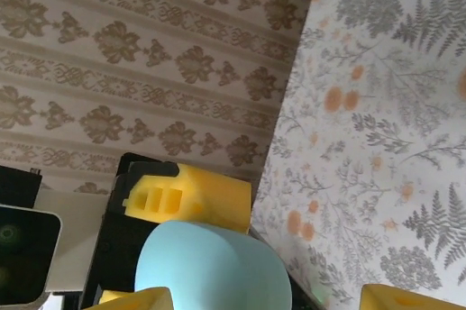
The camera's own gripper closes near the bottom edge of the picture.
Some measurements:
Straight-line range from the fingertips to the case seen at x=210, y=298: two centimetres.
